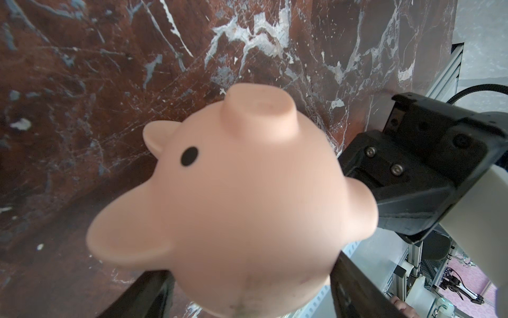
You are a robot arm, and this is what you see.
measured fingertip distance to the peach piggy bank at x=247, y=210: 1.9 in
